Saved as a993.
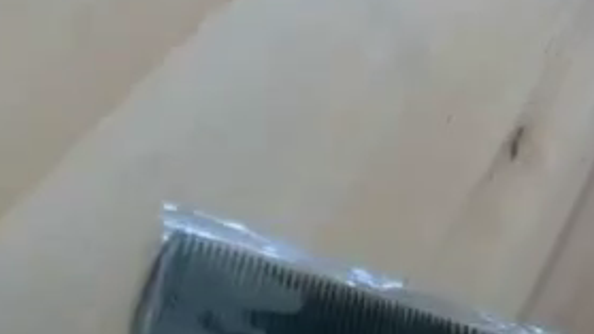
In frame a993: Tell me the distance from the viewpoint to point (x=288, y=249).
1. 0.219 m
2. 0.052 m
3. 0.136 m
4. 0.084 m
3
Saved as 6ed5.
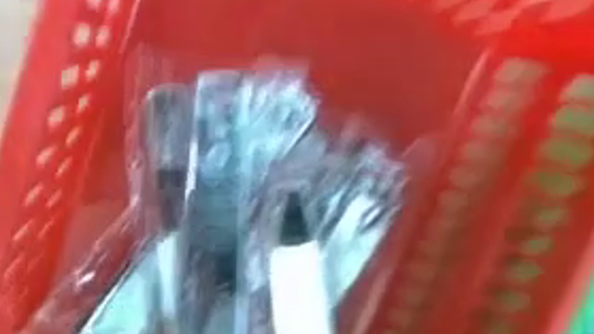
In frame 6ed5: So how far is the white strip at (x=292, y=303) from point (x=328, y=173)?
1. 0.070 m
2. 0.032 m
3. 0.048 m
2
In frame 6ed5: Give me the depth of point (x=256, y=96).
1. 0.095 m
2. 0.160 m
2
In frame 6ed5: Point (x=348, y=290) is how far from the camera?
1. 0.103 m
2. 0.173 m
2
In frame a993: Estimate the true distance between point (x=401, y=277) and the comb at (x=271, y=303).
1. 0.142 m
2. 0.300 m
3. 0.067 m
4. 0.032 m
4
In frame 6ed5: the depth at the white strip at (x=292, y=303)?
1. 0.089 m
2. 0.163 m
2
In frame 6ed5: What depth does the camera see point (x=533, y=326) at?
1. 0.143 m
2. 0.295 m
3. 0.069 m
1
